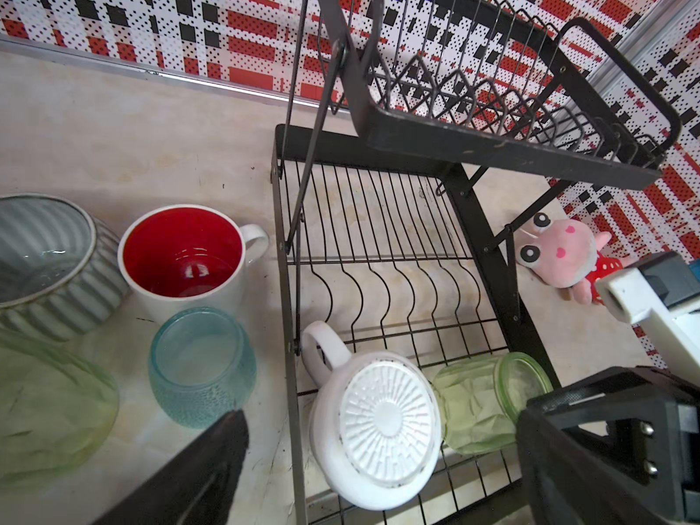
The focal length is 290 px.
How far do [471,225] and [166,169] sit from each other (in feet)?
1.330

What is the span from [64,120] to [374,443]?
0.452 metres

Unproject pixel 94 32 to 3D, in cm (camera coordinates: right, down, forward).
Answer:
(-34.1, -29.1, 43.2)

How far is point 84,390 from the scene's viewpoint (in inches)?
8.32

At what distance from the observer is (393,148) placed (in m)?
0.138

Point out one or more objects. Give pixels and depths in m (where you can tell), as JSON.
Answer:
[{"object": "red-inside mug", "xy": [183, 254], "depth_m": 0.297}, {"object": "white mug", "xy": [377, 422], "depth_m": 0.197}, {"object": "ribbed mug", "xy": [23, 259]}, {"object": "teal tumbler", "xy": [202, 363], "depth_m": 0.201}]

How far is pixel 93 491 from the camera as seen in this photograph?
0.232 metres

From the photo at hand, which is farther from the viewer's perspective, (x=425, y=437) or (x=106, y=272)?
(x=106, y=272)

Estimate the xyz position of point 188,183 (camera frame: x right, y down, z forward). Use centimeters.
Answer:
(-18.8, -8.7, 36.8)

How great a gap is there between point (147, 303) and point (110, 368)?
0.078 m

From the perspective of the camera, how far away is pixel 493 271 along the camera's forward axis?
39.2 cm

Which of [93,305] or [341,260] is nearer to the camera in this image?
[93,305]

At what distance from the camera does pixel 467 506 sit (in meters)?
0.269

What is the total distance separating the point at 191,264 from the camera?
0.305 meters

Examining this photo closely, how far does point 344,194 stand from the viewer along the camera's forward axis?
0.416 metres

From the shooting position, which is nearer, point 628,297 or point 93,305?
point 628,297

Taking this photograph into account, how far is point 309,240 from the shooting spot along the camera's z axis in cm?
36.0

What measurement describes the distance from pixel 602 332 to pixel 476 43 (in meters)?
0.529
